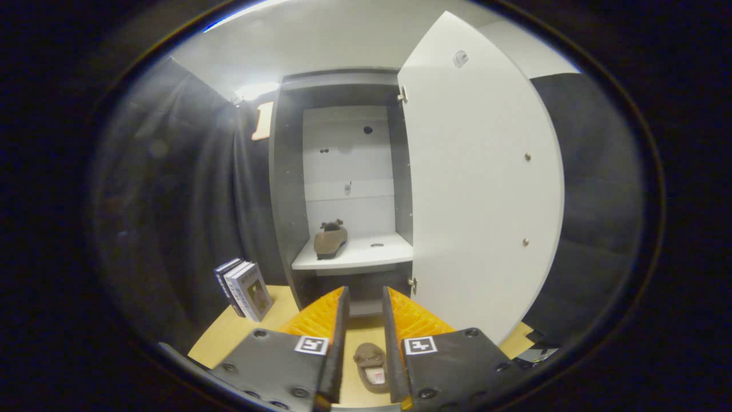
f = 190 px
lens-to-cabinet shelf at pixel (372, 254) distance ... 509 mm.
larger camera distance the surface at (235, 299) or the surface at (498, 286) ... The surface at (235, 299).
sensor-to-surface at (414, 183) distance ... 429 mm.
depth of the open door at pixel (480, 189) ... 220 mm.
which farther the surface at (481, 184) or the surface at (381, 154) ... The surface at (381, 154).
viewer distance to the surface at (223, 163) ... 792 mm.
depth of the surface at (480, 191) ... 220 mm.
